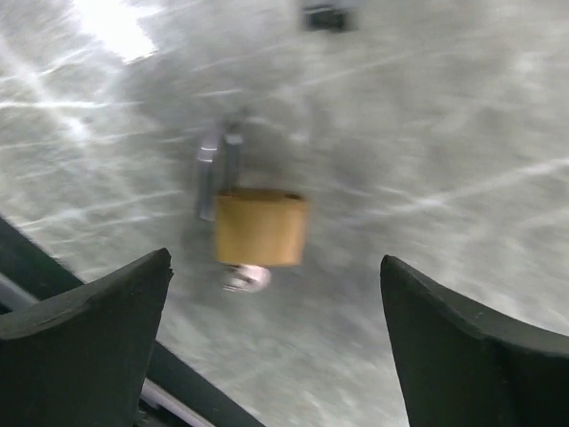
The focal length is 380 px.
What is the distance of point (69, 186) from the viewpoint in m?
0.15

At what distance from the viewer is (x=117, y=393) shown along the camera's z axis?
106 mm

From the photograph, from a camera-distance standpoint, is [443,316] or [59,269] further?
[59,269]

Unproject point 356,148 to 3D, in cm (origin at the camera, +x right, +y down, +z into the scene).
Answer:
(3.0, -2.7, 15.6)

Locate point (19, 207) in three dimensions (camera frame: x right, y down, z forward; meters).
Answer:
(-0.108, -0.002, 0.154)

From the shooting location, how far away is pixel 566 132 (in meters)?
0.16

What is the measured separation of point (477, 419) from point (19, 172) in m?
0.17

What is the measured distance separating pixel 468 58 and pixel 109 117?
13.8 centimetres

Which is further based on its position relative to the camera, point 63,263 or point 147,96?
point 63,263

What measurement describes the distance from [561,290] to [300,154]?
0.571 feet

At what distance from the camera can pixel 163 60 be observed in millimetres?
133

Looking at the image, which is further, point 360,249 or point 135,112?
point 360,249

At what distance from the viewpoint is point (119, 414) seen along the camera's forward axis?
0.11m

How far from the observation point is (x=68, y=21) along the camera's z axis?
12.5cm

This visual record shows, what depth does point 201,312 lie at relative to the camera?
0.619 ft

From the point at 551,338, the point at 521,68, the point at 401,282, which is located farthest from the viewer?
the point at 521,68

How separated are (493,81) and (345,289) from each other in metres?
0.11

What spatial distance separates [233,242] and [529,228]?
147 mm

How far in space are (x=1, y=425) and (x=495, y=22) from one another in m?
0.18

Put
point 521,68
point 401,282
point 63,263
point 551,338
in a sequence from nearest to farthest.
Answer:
1. point 551,338
2. point 401,282
3. point 521,68
4. point 63,263

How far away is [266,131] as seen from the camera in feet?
0.49

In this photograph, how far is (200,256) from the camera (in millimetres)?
173

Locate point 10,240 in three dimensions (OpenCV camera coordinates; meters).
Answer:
(-0.118, 0.012, 0.162)
